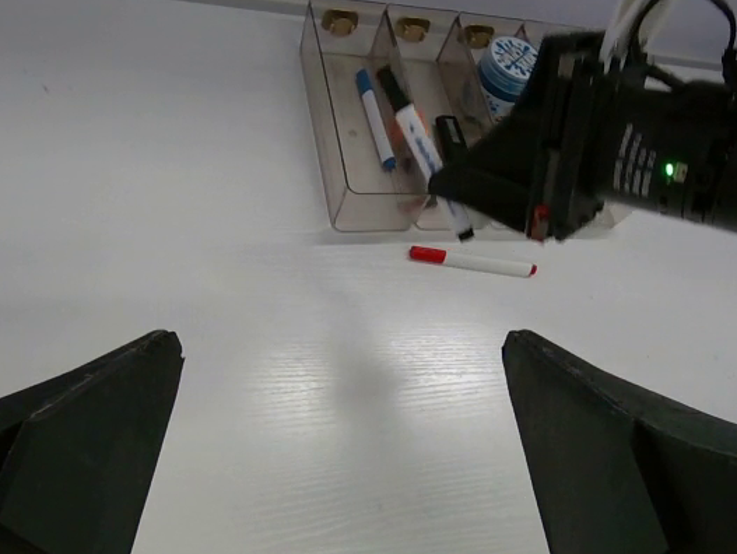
Please tell me the depth of point (98, 101) as seen from the camera. Measure in m.
About 0.479 m.
Please tell me the depth of point (245, 346) as seen from the camera. Measure in m.
About 0.414 m.
Please tell me the depth of point (262, 231) as seen from the camera. Measure in m.
About 0.464 m.
Please tell me the depth of point (617, 199) as seen from the camera. Measure in m.
About 0.263 m.
Please tell me the depth of point (108, 505) as seen from the camera. Measure in m.
About 0.109 m.
Please tell me the depth of point (197, 389) as seen from the camera. Measure in m.
About 0.390 m.
